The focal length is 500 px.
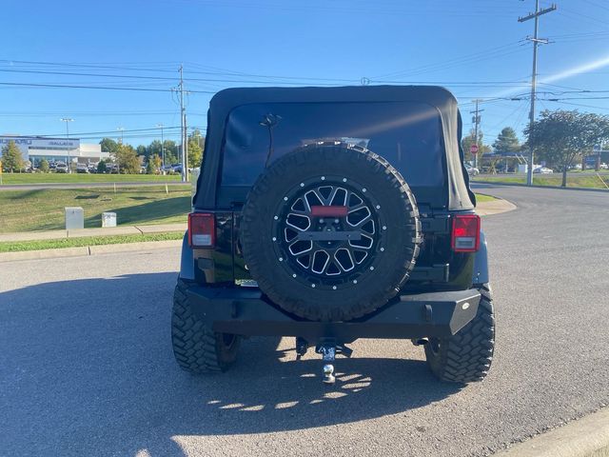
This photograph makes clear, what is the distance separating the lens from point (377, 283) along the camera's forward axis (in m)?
2.85

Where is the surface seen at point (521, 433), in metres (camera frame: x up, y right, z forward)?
(-1.24, 1.31, 3.04)

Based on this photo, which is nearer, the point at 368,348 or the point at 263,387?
the point at 263,387

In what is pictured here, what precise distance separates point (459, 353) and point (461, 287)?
1.77 ft

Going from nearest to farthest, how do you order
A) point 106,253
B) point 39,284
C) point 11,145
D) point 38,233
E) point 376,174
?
1. point 376,174
2. point 39,284
3. point 106,253
4. point 38,233
5. point 11,145

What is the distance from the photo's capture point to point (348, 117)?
3.65 meters

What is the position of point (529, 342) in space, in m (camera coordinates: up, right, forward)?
(-1.06, 2.10, 4.70)

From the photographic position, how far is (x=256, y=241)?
2881 millimetres

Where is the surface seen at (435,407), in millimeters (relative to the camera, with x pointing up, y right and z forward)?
(-1208, 881, 3385)

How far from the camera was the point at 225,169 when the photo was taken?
3.53 metres

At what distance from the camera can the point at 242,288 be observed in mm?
3287

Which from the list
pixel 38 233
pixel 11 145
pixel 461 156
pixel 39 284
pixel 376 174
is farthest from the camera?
pixel 11 145

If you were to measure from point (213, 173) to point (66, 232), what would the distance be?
34.9 ft

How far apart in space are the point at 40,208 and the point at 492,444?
29.1m

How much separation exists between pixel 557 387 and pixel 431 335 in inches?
53.7

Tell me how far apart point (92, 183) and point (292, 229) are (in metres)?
45.3

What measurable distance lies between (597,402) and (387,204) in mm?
2132

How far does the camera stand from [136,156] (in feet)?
243

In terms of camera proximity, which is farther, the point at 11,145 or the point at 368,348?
the point at 11,145

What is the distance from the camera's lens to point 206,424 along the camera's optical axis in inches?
125

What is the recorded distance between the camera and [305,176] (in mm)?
2867

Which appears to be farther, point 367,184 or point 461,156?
point 461,156

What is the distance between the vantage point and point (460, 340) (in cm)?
343
